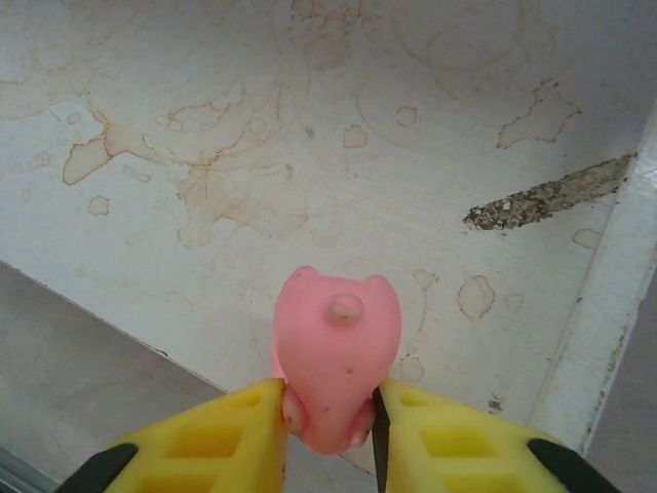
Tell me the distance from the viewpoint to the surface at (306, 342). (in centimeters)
8.0 centimetres

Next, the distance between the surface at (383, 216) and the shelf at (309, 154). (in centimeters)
3.1 centimetres

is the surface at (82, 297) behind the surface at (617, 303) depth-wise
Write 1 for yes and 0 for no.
1

